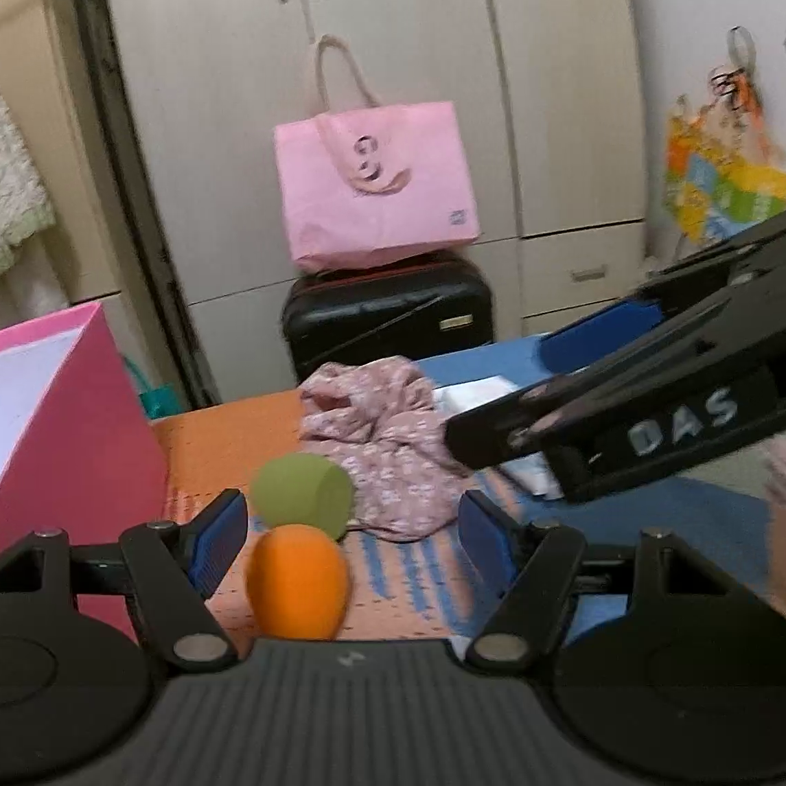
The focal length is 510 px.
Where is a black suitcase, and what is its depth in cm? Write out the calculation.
Position in the image: (386, 320)
Opposite edges: (281, 332), (492, 292)
Span in pixels = sqrt((492 - 281)^2 + (332 - 292)^2) = 215 px
Physical span ≈ 35.4 cm
Depth = focal length * physical span / span in pixels = 510 * 35.4 / 215 = 84.0 cm
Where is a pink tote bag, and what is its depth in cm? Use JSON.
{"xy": [375, 183], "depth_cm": 80.7}
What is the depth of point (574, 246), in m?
1.030
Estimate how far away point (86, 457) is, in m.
0.184
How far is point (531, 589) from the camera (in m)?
0.076
